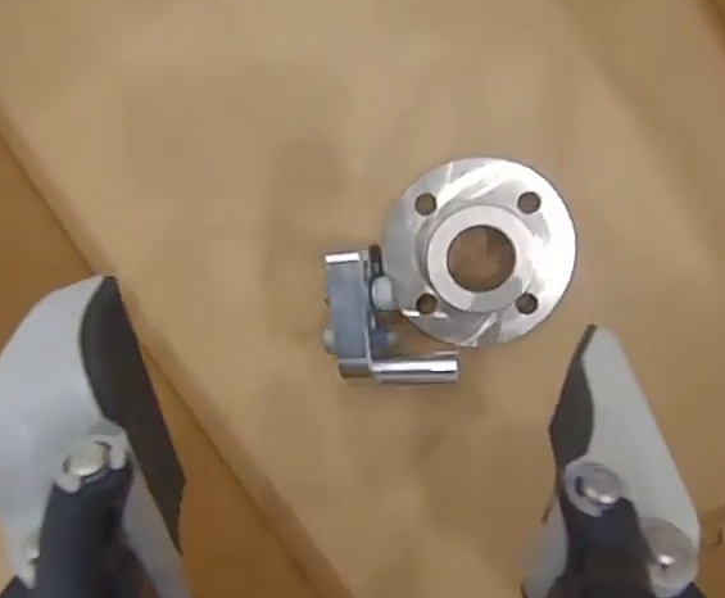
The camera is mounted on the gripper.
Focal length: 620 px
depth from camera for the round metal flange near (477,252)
18.3 centimetres.
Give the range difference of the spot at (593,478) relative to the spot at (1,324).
-5.2 centimetres.
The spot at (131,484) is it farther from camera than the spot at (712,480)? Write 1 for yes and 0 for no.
0
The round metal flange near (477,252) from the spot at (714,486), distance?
10.4 centimetres.
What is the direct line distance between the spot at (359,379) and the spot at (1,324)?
10.3 centimetres.
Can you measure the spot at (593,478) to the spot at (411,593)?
13.4 centimetres.
